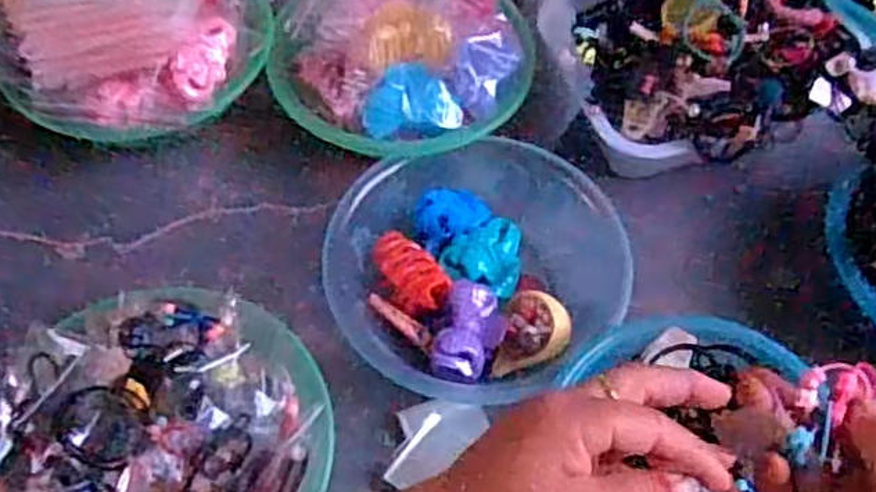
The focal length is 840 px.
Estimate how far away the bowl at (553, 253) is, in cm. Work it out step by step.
Opposite edges: (319, 271), (634, 271)
Physical span ≈ 26.2 cm
Apparent span = 634 - 319 = 315 px
Depth = focal length · physical span / apparent span = 840 · 26.2 / 315 = 69.9 cm
